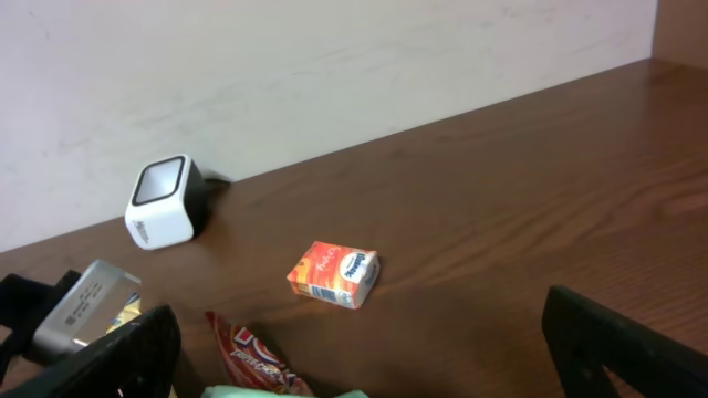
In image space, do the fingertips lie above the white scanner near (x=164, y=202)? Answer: no
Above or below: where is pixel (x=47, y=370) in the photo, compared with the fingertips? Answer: below
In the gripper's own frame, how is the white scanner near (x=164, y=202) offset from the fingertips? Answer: 24.7 centimetres to the left, 13.0 centimetres down, 35.0 centimetres forward
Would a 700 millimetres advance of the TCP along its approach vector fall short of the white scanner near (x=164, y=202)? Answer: no
